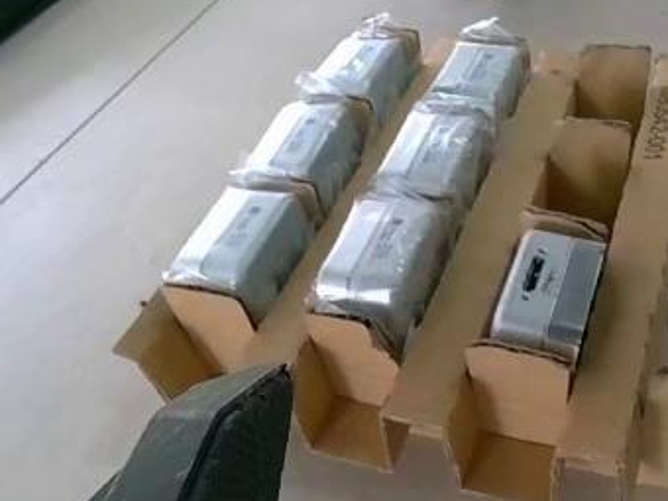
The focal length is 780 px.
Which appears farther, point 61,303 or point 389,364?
point 61,303

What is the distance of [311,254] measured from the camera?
24.0 cm

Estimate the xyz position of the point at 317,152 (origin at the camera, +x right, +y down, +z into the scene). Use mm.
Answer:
(-5, -31, 258)

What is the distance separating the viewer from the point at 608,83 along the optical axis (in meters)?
0.277

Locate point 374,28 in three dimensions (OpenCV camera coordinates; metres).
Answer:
(0.016, -0.085, 0.308)

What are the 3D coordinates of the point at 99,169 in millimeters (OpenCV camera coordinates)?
(-100, -34, 357)

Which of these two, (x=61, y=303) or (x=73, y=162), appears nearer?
(x=61, y=303)

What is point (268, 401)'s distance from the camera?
3.70 inches

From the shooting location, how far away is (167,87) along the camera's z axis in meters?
0.399

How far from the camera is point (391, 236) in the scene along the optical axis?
0.215 metres

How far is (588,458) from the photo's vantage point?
0.168 metres

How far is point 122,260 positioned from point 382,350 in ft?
0.470

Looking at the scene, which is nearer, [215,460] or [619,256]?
[215,460]

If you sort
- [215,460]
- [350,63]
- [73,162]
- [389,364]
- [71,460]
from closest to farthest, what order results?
[215,460] < [389,364] < [71,460] < [350,63] < [73,162]

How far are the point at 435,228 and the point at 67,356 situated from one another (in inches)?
5.37

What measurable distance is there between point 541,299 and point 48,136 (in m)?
0.275

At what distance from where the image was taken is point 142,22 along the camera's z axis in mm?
456

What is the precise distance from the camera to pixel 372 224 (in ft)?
0.722

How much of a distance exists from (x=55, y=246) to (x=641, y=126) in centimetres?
22.5

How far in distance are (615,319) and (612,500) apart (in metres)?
0.049

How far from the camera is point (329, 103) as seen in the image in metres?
0.277

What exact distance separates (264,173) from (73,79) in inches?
8.34

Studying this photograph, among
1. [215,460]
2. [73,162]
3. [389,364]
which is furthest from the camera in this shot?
[73,162]
